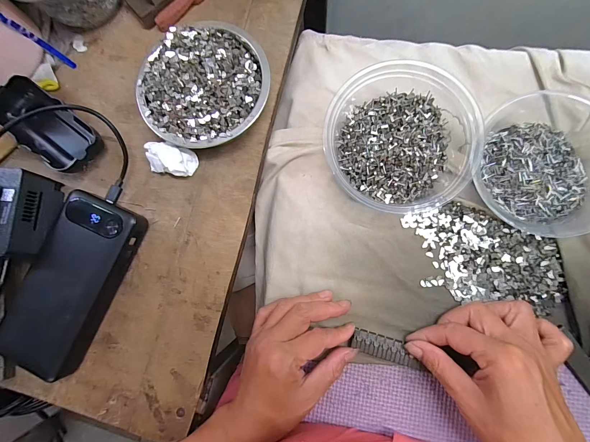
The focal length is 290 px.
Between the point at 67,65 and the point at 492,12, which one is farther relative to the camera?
the point at 492,12

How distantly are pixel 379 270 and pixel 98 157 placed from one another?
11.70 inches

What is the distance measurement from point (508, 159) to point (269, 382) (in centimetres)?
28.6

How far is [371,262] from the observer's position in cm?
27.8

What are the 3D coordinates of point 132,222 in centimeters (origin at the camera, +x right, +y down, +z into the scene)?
(-14.3, 0.1, 25.3)

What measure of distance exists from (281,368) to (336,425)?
0.315ft

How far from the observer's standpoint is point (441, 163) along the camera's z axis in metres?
0.27

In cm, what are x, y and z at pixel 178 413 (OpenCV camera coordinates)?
(-10.1, 16.7, 25.0)

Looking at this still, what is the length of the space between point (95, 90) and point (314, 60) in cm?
23.5

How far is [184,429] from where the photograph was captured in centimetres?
24.7

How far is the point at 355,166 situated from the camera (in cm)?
26.7

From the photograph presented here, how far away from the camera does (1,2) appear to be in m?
0.26

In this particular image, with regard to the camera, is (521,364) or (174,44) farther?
(174,44)

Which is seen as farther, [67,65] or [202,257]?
[67,65]

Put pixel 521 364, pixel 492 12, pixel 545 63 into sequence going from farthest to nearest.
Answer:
pixel 492 12 > pixel 545 63 > pixel 521 364

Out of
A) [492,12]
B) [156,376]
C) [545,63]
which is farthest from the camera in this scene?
[492,12]

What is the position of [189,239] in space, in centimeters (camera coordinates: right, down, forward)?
(-9.8, 1.8, 26.9)

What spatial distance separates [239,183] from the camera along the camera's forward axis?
0.27m

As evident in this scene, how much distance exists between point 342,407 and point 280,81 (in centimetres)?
31.5

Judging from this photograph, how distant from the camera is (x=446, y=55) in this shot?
1.026ft

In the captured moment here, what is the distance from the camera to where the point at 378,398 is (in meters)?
0.26

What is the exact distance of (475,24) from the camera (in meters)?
0.48

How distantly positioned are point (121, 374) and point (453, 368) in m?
0.28
